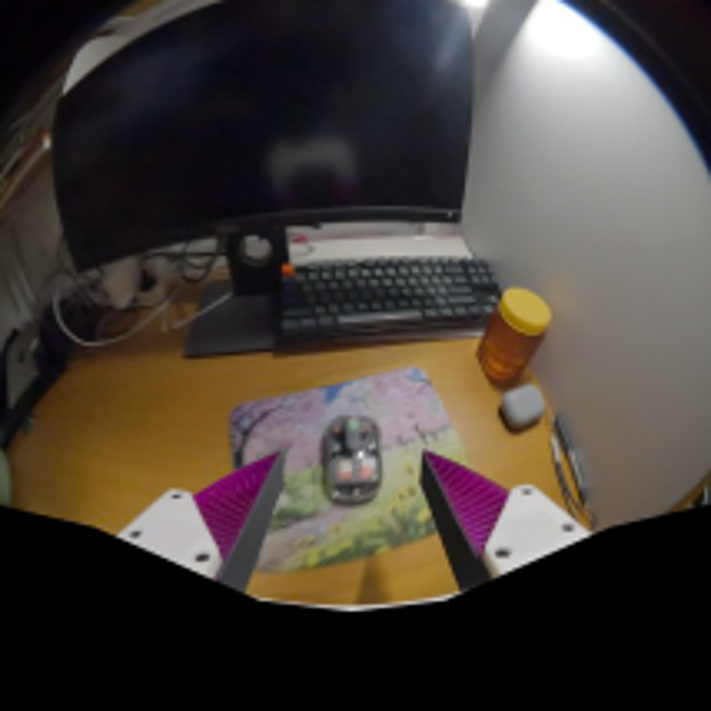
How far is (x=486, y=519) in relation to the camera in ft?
0.285

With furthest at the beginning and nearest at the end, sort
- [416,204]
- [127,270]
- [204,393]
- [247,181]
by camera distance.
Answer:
[127,270] → [204,393] → [416,204] → [247,181]

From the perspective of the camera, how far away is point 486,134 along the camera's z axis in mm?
351

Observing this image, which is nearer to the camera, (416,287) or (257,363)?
(257,363)

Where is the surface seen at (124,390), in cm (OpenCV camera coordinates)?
(-36.9, 5.9, 35.2)

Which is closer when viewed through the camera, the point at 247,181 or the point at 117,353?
the point at 247,181

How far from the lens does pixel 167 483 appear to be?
0.898 feet

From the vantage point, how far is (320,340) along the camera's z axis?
0.404m

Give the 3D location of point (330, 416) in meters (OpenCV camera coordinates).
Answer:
(-0.030, 0.075, 0.348)

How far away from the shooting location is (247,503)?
4.01 inches

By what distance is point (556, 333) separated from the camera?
333 mm

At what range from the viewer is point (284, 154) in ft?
0.784

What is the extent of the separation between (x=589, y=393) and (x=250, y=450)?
1.398 ft

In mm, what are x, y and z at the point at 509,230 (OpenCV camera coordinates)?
(250, -199, 389)

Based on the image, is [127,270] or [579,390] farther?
[127,270]

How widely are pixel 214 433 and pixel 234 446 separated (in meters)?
0.036

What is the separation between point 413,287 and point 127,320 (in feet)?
1.821

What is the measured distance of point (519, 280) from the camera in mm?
394

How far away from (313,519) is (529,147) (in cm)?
55.1

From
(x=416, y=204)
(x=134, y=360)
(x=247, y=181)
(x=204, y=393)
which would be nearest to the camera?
(x=247, y=181)

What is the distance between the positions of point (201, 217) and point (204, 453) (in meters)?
0.279

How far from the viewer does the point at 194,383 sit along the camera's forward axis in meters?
0.371

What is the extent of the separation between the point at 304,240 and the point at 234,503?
1.738 ft
